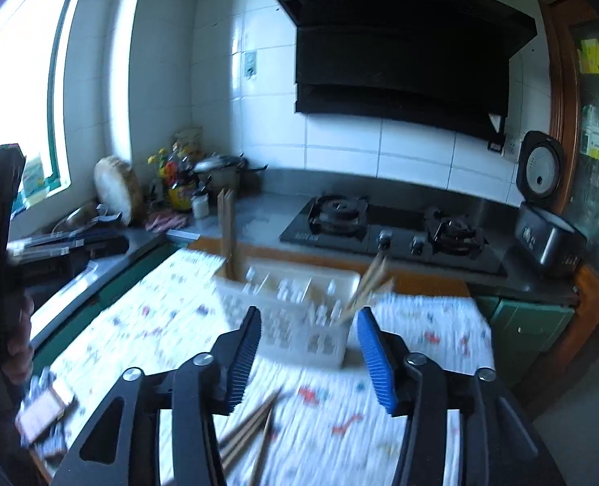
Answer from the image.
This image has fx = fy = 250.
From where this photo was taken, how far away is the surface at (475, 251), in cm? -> 69.5 cm
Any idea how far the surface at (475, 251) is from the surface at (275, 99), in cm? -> 103.0 cm
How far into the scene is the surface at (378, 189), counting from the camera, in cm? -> 102.6 cm
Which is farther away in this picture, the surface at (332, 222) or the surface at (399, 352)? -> The surface at (332, 222)
